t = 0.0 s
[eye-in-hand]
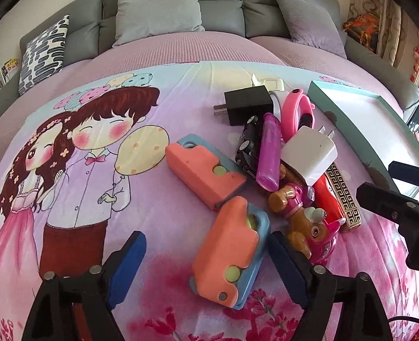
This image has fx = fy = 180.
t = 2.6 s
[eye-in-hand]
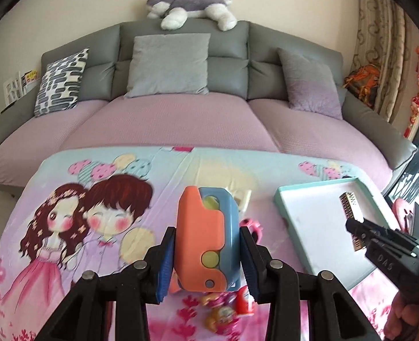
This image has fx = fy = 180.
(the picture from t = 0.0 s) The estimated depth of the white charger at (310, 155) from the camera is 12.2 centimeters.
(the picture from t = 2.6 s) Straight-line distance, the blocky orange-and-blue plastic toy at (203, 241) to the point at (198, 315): 16.5 centimeters.
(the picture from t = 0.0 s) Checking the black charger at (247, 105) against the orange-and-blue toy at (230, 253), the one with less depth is the orange-and-blue toy.
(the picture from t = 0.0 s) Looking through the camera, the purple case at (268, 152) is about 12.9 centimeters away.
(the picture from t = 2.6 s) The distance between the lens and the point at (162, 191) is 32.6 centimeters.
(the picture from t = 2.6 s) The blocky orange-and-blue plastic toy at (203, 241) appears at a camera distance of 9.4 centimeters.
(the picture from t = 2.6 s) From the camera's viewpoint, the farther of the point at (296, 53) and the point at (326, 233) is the point at (296, 53).
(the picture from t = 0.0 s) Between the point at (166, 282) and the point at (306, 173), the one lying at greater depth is the point at (306, 173).
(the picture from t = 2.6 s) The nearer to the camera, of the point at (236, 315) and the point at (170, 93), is the point at (236, 315).
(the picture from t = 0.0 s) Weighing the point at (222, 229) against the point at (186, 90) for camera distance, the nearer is the point at (222, 229).
